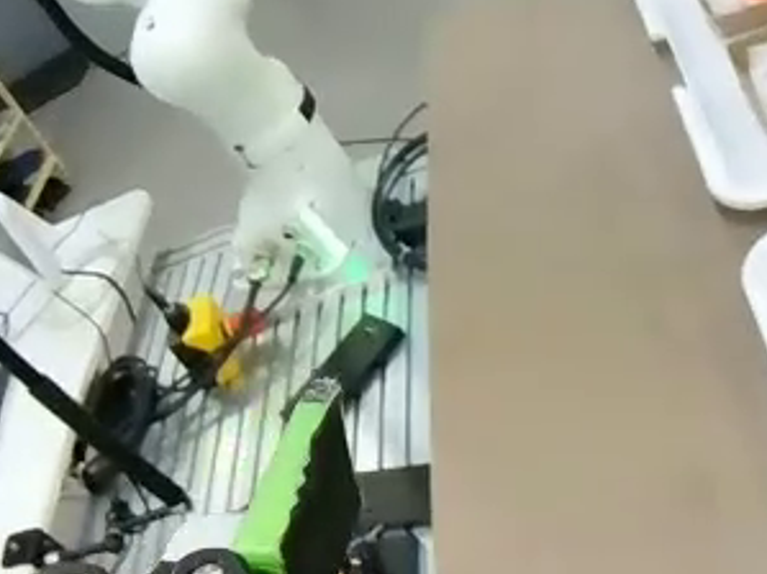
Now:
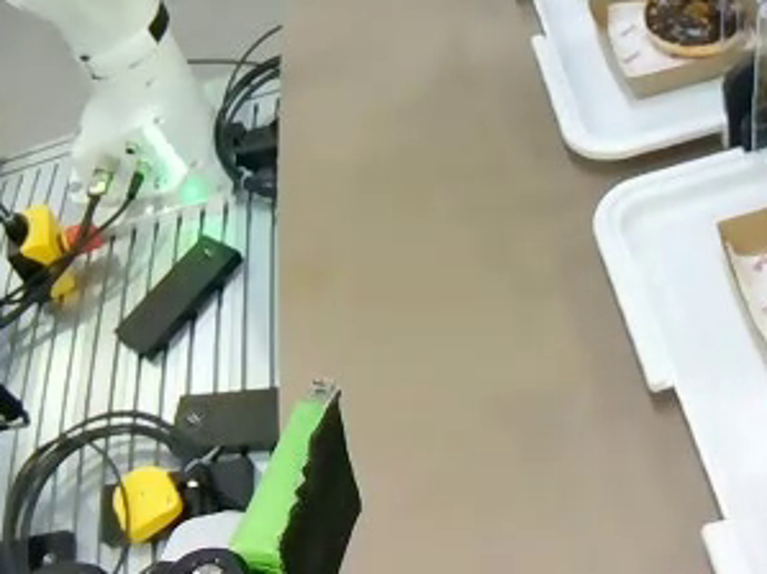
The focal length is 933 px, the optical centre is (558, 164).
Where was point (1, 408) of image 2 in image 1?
[162, 495]
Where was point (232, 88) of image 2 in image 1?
[386, 166]
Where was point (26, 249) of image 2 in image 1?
[188, 338]
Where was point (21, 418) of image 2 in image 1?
[184, 504]
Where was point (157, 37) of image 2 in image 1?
[308, 121]
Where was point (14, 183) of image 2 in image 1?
[179, 273]
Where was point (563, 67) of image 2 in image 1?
[705, 117]
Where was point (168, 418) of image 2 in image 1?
hidden
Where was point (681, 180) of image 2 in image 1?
out of view
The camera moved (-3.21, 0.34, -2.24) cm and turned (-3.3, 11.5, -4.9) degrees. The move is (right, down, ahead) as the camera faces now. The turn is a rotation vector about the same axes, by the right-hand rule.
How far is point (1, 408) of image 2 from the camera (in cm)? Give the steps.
Same point in image 1: (162, 495)
Lens distortion: too large to triangulate
Depth by eye: about 70.6 cm
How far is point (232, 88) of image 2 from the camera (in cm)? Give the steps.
Same point in image 1: (386, 166)
Lens distortion: too large to triangulate
Depth by eye: about 109.1 cm
